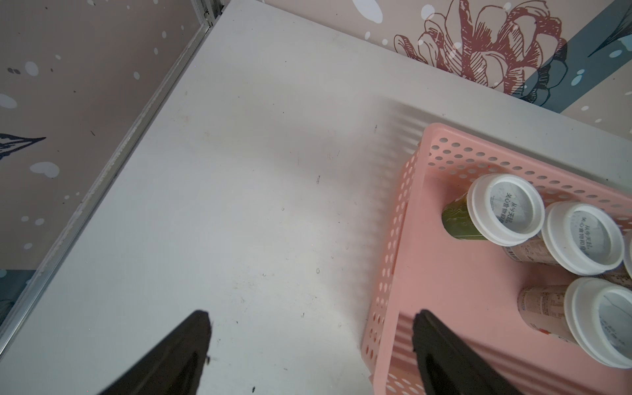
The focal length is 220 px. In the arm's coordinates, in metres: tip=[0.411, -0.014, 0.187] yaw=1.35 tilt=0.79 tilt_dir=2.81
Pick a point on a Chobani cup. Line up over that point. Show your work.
Chobani cup: pixel (497, 213)
Spot straight below the gripper: (296, 287)
Gap right in the picture ~ 0.203 m
Gap up in the picture ~ 0.069 m
Picture right, in the arm's axes = (cos(yaw), sin(yaw)) = (cos(1.35), sin(1.35)) = (0.219, 0.976)
Picture up, in the arm's axes = (-sin(yaw), cos(yaw)) = (-0.976, 0.219)
Move = gap right * picture right + gap up * picture up = 0.203 * (0.219, 0.976) + 0.069 * (-0.976, 0.219) = (-0.023, 0.213) m
Target = tip + move = (0.411, -0.014) + (-0.023, 0.213) = (0.388, 0.199) m
Distance to move = sqrt((-0.023)**2 + 0.213**2) = 0.214 m
Lined up before the move (within 0.02 m)? 0.214 >= 0.02, so no
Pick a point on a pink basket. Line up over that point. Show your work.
Pink basket: pixel (459, 278)
Spot straight below the gripper: (296, 287)
Gap right in the picture ~ 0.204 m
Gap up in the picture ~ 0.007 m
Picture right, in the arm's axes = (cos(yaw), sin(yaw)) = (cos(1.35), sin(1.35)) = (0.219, 0.976)
Picture up, in the arm's axes = (-sin(yaw), cos(yaw)) = (-0.976, 0.219)
Move = gap right * picture right + gap up * picture up = 0.204 * (0.219, 0.976) + 0.007 * (-0.976, 0.219) = (0.038, 0.201) m
Target = tip + move = (0.411, -0.014) + (0.038, 0.201) = (0.449, 0.187) m
Distance to move = sqrt(0.038**2 + 0.201**2) = 0.205 m
Lined up before the move (within 0.02 m)? 0.205 >= 0.02, so no
